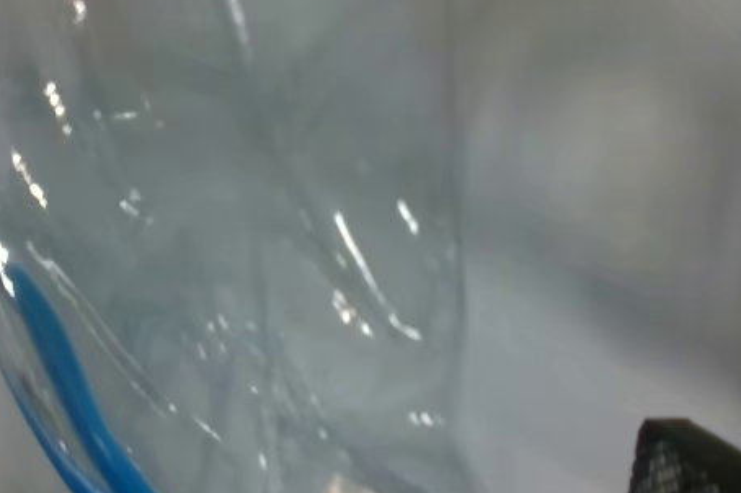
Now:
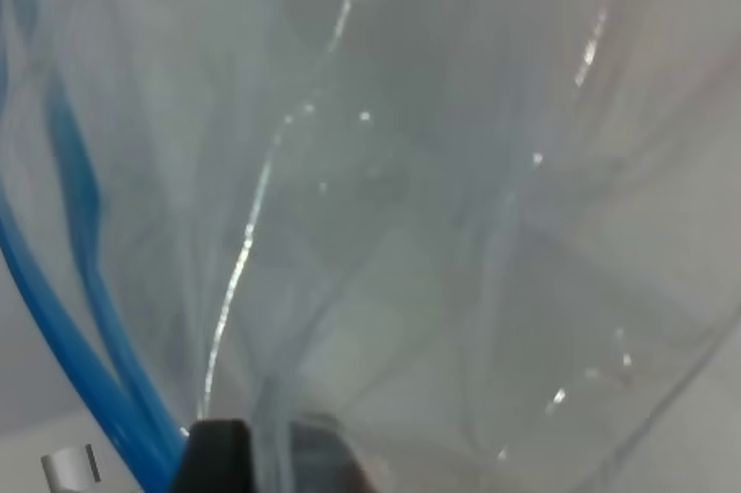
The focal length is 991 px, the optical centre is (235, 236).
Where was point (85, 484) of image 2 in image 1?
out of view
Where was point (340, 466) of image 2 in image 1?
on the gripper
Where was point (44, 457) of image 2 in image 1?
out of view
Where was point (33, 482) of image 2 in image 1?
out of view
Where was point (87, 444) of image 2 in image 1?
out of view
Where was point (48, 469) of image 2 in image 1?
out of view
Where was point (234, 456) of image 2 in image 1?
on the gripper
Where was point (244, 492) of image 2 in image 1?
on the gripper
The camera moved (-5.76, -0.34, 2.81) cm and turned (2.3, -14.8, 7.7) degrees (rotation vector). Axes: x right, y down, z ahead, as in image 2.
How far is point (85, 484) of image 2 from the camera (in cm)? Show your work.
Same point in image 1: out of view, so can't triangulate
Depth ≈ 140.5 cm
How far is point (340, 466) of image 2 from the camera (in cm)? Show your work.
Same point in image 1: it moves with the camera, so can't triangulate
Depth ≈ 10.3 cm
